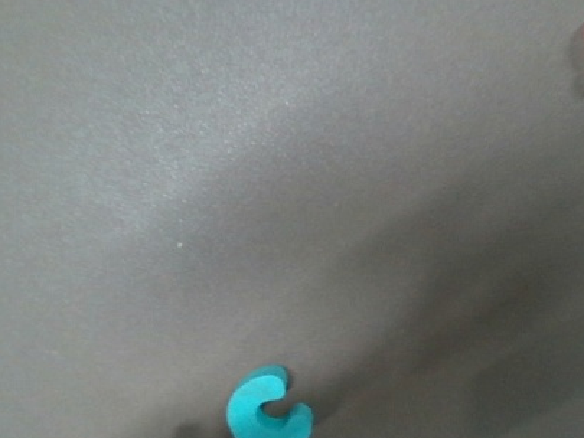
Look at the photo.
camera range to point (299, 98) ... 15.6 cm
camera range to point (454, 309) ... 15.7 cm
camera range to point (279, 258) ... 15.9 cm
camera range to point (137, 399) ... 16.5 cm
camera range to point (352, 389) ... 16.1 cm
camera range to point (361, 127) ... 15.5 cm
